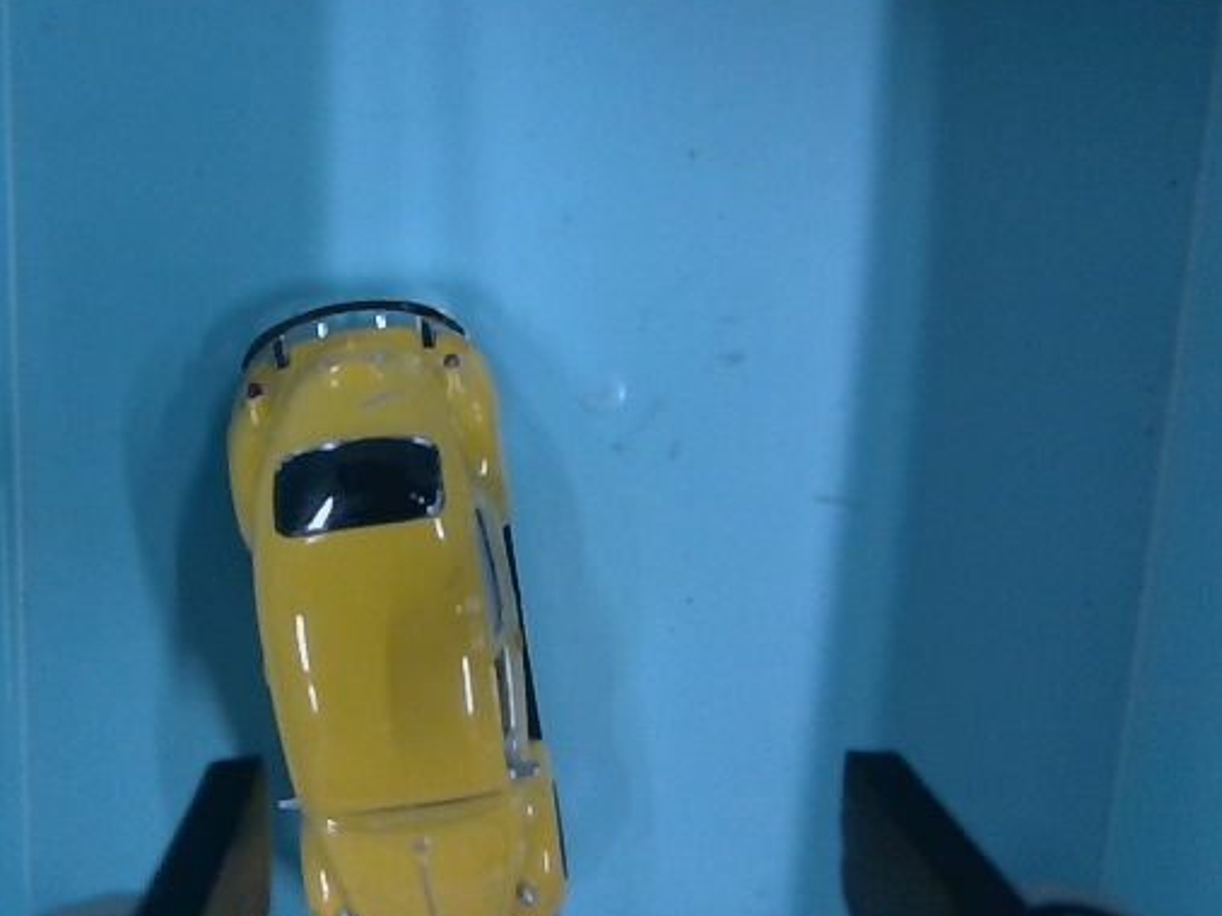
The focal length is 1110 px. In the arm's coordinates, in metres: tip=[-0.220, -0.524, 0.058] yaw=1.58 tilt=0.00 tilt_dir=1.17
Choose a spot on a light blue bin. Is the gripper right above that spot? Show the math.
Light blue bin: at (803, 141)
Spot straight below the gripper: (540, 726)
Gap right in the image ≈ 0.050 m
Gap up in the image ≈ 0.100 m
Image right, in the arm's axes = (cos(yaw), sin(yaw)) = (cos(1.58), sin(1.58)) = (-0.009, 1.000)
Image up, in the arm's axes = (-sin(yaw), cos(yaw)) = (-1.000, -0.009)
Move = gap right · image right + gap up · image up = 0.050 · (-0.009, 1.000) + 0.100 · (-1.000, -0.009) = (-0.100, 0.049) m
Target = tip + move = (-0.220, -0.524) + (-0.100, 0.049) = (-0.320, -0.475) m
Distance to move = √((-0.100)² + 0.049²) = 0.111 m
Lined up (within 0.02 m)? 0.111 ≥ 0.02, so no
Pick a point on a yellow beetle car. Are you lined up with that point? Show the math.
Yellow beetle car: at (362, 439)
Spot straight below the gripper: (540, 726)
Gap right in the image ≈ -0.029 m
Gap up in the image ≈ 0.049 m
Image right, in the arm's axes = (cos(yaw), sin(yaw)) = (cos(1.58), sin(1.58)) = (-0.009, 1.000)
Image up, in the arm's axes = (-sin(yaw), cos(yaw)) = (-1.000, -0.009)
Move = gap right · image right + gap up · image up = -0.029 · (-0.009, 1.000) + 0.049 · (-1.000, -0.009) = (-0.049, -0.029) m
Target = tip + move = (-0.220, -0.524) + (-0.049, -0.029) = (-0.269, -0.553) m
Distance to move = √((-0.049)² + (-0.029)²) = 0.057 m
Lined up (within 0.02 m)? 0.057 ≥ 0.02, so no
